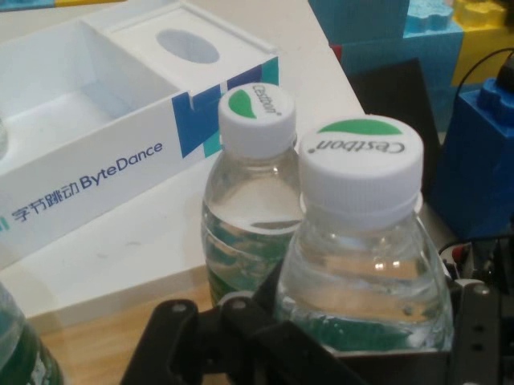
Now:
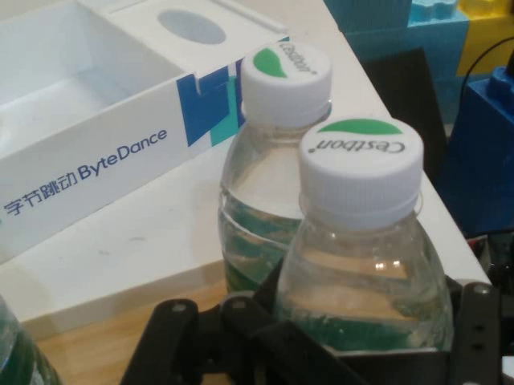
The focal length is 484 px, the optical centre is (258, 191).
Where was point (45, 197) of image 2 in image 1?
[49, 205]
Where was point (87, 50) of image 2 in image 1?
[91, 66]
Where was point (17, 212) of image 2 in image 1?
[23, 219]
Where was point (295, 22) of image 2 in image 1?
[288, 38]
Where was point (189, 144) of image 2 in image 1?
[184, 156]
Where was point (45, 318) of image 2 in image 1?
[48, 315]
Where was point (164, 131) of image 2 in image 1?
[160, 144]
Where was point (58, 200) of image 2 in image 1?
[61, 208]
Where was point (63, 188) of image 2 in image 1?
[66, 196]
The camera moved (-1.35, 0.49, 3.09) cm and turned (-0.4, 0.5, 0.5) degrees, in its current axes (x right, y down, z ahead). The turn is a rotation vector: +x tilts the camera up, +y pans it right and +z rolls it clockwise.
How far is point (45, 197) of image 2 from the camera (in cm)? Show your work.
Same point in image 1: (49, 205)
Lens distortion: small
Corrected for the turn = (49, 205) rotated by (0.4, -0.5, -0.5) degrees = (44, 204)
Disparity in y = 204 - 197 = 7 px, too small to triangulate
Depth ≈ 34.0 cm
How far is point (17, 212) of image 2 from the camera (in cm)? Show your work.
Same point in image 1: (23, 219)
Lens distortion: small
Corrected for the turn = (23, 219) rotated by (0.4, -0.5, -0.5) degrees = (18, 218)
Disparity in y = 218 - 212 = 6 px, too small to triangulate
Depth ≈ 33.2 cm
